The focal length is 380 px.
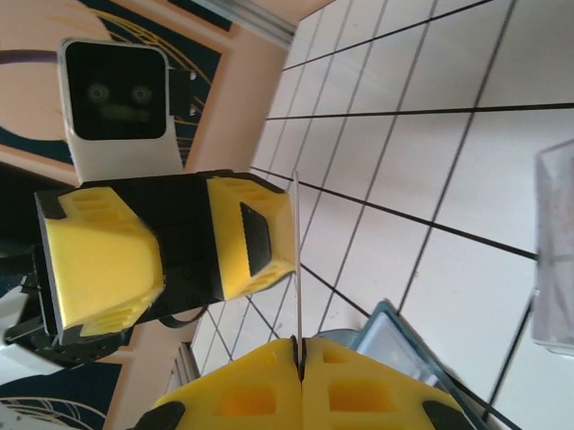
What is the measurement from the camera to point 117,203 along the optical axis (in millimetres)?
137

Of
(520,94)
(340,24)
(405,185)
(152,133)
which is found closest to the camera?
(152,133)

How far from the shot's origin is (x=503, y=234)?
25.9 cm

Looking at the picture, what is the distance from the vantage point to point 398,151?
14.98 inches

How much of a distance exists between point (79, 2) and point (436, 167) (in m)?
0.69

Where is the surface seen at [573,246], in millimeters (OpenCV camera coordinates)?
(169, 18, 219)

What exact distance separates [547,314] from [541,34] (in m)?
0.20

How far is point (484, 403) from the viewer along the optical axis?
239mm

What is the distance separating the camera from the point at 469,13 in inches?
13.51

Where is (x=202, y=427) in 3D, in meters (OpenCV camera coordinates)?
(-0.013, 0.032, 0.057)

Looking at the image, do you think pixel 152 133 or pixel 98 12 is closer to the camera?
pixel 152 133

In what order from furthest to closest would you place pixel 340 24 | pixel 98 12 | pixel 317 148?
pixel 98 12 > pixel 340 24 > pixel 317 148

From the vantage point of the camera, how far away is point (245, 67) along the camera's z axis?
0.81 m

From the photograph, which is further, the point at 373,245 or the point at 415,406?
the point at 373,245

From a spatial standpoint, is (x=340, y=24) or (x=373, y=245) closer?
(x=373, y=245)

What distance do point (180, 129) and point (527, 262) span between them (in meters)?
0.69

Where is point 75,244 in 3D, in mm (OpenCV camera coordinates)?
(-63, 9, 113)

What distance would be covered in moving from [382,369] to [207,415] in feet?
0.11

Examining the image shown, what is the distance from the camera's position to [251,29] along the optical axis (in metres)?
0.78

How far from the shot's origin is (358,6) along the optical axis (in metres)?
0.54

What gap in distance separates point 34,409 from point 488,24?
3.309ft

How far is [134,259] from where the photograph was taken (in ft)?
0.36

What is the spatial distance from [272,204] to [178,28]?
72.7cm
